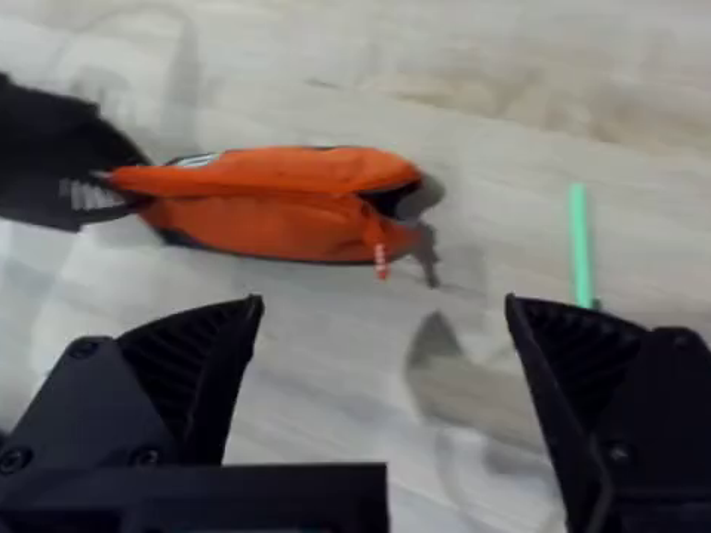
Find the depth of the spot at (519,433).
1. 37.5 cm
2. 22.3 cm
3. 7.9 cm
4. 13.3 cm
1
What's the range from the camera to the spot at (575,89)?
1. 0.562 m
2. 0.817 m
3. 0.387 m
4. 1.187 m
3
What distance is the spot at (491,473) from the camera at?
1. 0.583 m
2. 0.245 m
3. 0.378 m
3
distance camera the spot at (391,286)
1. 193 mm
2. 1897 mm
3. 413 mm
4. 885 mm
3
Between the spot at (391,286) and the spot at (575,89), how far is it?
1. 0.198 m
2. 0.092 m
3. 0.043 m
1
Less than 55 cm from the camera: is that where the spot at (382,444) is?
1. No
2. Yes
2
